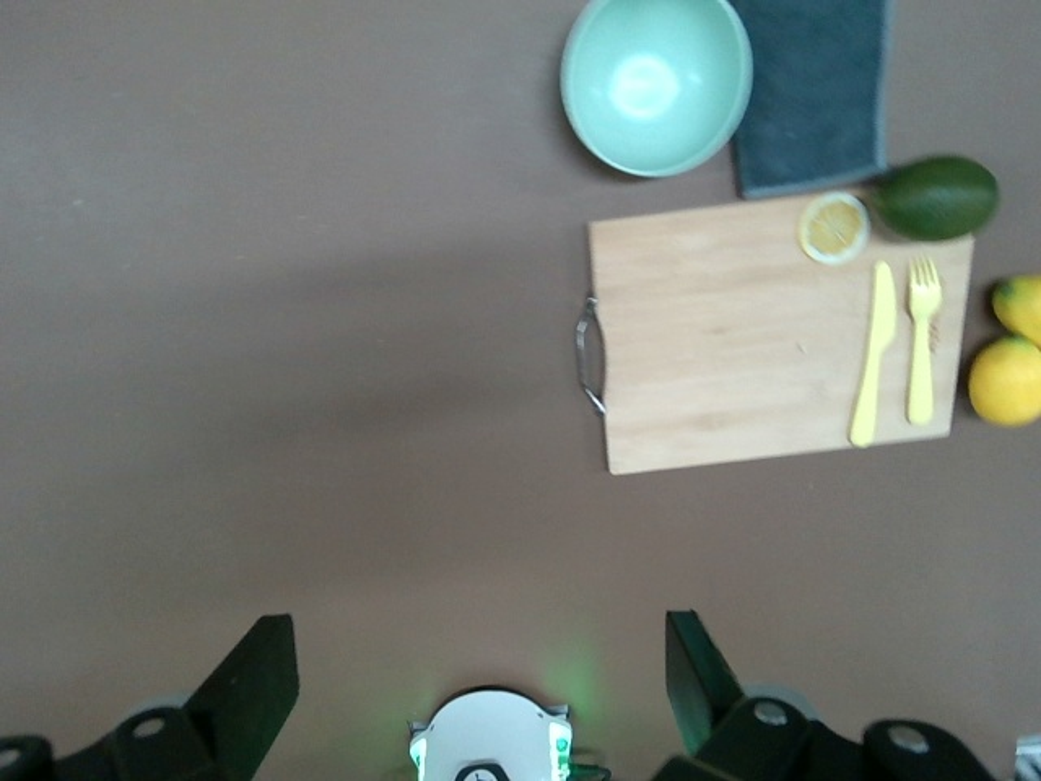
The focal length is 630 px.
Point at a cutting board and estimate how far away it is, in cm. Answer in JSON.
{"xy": [736, 337], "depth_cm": 56.0}
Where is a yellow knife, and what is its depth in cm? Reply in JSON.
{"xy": [884, 300], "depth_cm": 55.0}
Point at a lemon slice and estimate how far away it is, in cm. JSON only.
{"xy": [833, 223], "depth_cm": 52.6}
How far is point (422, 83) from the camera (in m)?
0.494
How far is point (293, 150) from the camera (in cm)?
50.8
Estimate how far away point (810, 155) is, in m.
0.515
